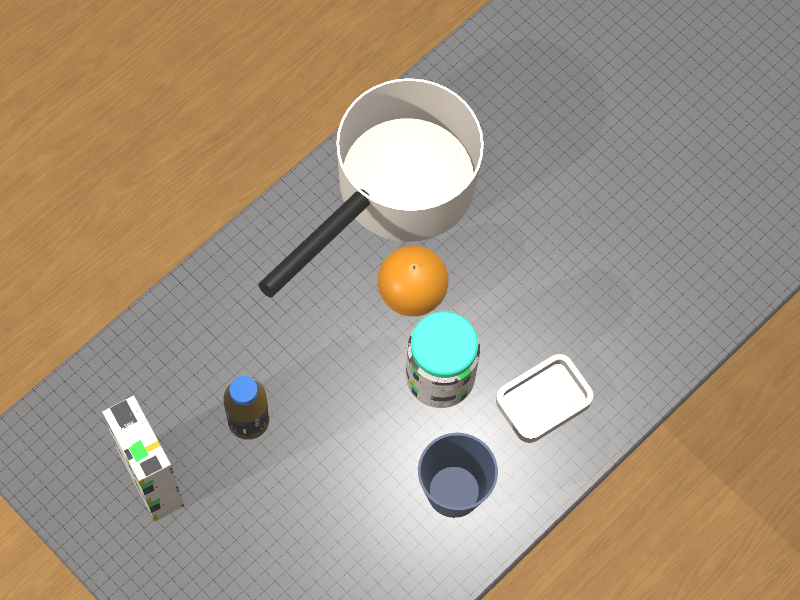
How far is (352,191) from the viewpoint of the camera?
7.046 ft

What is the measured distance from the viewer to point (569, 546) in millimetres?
2830

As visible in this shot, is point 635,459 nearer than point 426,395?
No

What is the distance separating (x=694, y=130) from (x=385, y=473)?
576mm

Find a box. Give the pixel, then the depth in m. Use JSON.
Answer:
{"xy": [143, 458], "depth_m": 1.933}

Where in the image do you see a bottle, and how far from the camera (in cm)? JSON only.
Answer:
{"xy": [246, 408], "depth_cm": 203.2}

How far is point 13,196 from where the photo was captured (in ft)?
9.92

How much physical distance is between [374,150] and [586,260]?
28.8 centimetres

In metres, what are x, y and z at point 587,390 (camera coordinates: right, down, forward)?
(0.214, 0.103, 2.126)

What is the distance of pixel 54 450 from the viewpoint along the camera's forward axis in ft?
6.90

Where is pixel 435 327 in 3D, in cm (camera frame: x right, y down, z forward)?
(3.9, 3.0, 204.7)

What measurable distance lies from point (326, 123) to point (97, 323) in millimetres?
505

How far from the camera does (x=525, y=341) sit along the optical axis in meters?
2.17

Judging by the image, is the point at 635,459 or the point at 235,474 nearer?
the point at 235,474

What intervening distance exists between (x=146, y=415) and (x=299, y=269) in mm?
247

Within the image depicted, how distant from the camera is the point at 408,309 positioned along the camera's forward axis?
2125 millimetres

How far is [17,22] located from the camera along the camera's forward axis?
314.1cm

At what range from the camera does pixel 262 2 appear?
316.7 centimetres

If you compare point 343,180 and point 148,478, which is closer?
point 148,478
